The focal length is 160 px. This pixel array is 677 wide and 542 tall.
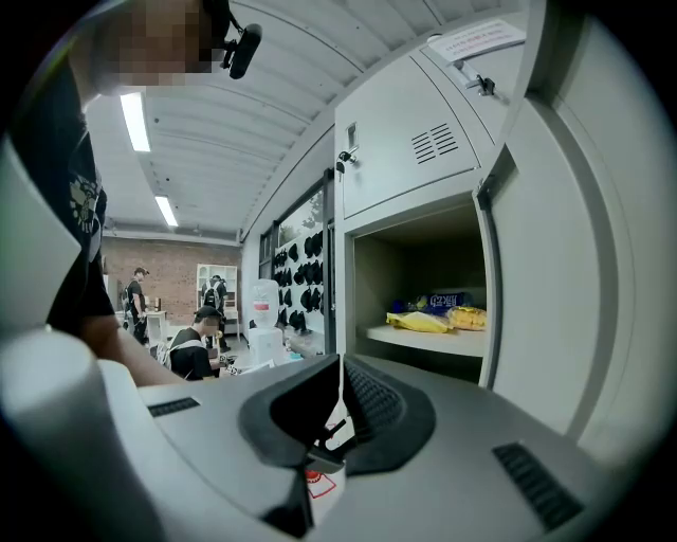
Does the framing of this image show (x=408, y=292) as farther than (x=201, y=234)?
No

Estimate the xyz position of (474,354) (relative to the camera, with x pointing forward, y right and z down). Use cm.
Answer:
(18.7, 20.4, 12.4)

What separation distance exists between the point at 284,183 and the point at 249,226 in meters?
1.960

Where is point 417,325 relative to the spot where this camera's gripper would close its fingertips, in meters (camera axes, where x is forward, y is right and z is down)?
(0.189, 0.160, 0.052)

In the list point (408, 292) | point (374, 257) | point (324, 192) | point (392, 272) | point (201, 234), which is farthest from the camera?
point (201, 234)

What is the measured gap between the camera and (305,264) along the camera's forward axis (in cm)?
192.5

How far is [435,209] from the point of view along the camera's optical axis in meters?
0.214

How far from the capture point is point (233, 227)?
3630 millimetres

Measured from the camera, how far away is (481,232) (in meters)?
0.153

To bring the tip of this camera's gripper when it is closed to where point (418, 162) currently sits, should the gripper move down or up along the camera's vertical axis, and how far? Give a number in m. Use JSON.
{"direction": "up", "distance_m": 0.232}

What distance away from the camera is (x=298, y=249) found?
7.205 feet

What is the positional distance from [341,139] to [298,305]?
2.035 meters

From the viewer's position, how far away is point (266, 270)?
323.1cm

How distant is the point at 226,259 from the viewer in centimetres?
380.9

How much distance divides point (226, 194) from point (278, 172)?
1233 mm

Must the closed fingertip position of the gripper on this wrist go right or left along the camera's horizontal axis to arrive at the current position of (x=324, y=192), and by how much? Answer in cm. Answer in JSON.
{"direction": "left", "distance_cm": 17.8}

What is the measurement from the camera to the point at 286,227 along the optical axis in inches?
104.70

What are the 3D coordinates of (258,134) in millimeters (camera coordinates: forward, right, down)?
(1350, -927, -1553)

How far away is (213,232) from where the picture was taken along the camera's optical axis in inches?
139.58

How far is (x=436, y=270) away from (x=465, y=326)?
318 mm

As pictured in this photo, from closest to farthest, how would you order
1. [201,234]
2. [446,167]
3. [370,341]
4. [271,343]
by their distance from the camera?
[446,167] → [370,341] → [271,343] → [201,234]

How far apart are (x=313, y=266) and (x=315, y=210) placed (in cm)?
72.5

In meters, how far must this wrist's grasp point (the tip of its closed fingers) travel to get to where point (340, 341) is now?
0.243

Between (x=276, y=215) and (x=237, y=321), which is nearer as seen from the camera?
(x=276, y=215)

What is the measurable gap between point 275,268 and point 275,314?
1.436 meters

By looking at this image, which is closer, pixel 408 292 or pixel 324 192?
pixel 408 292

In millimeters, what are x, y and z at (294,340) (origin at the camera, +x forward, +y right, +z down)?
(2152, -667, 967)
